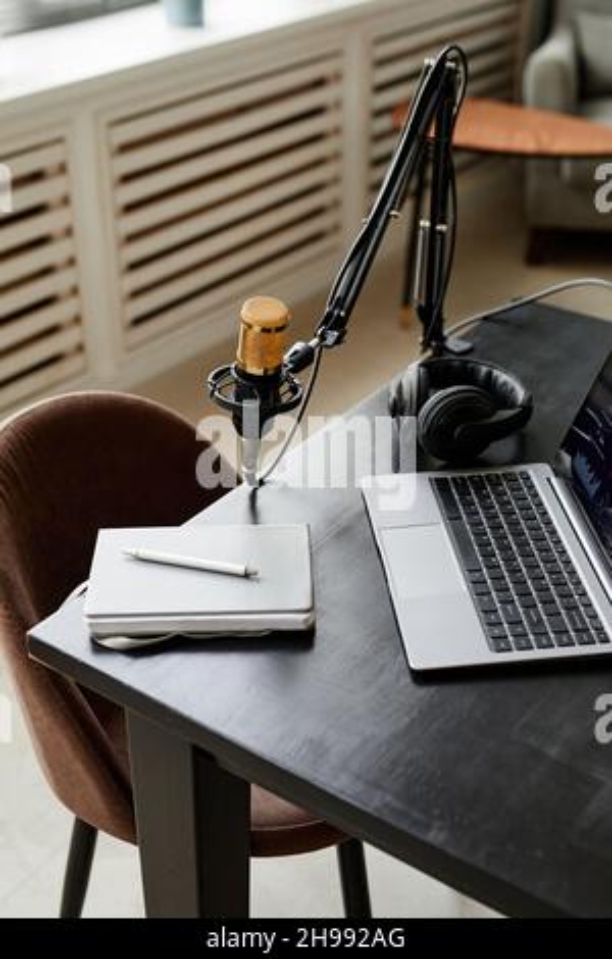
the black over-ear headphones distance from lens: 1.91m
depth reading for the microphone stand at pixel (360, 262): 1.75m
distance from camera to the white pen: 1.72m
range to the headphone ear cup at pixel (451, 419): 1.90m
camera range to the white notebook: 1.69m
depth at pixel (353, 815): 1.51m
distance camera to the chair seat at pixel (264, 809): 1.88m
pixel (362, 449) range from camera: 1.98m
